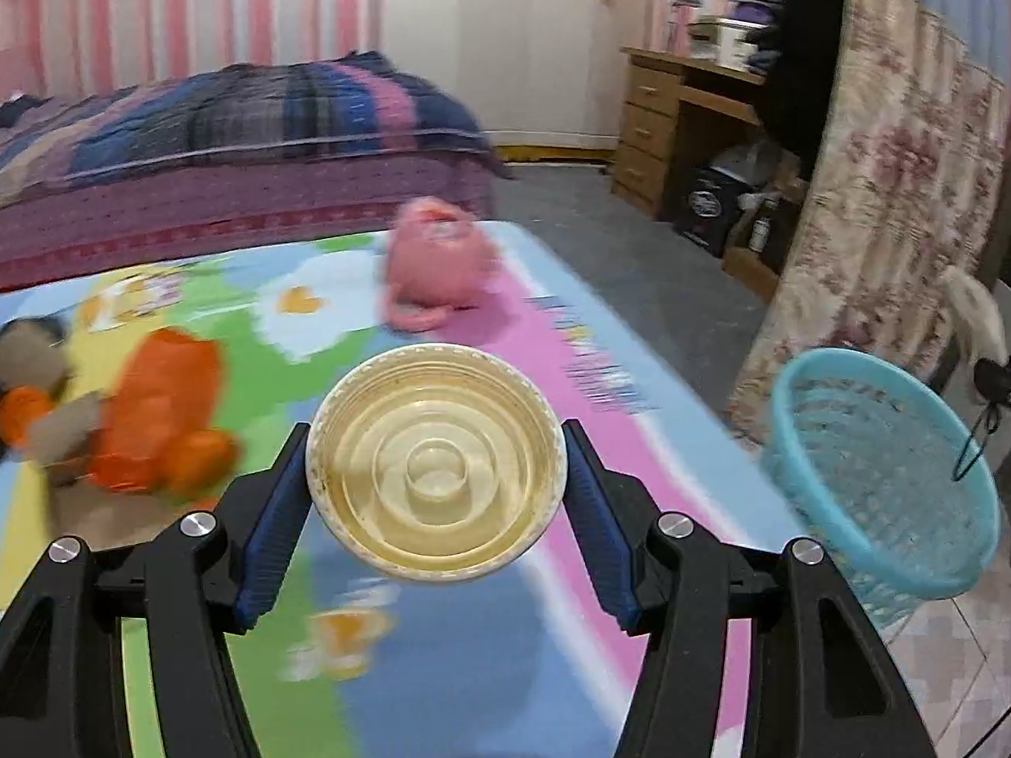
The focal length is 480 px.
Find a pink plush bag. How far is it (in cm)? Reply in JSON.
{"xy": [435, 269], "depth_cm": 34.3}
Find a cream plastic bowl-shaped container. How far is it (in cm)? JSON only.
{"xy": [435, 459], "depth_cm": 11.2}
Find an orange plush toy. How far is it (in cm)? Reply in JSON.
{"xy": [162, 417], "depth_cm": 22.4}
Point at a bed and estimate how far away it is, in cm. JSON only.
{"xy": [185, 168], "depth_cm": 93.2}
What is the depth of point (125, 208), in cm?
92.8
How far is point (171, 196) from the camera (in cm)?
95.0
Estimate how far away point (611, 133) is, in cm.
264.3
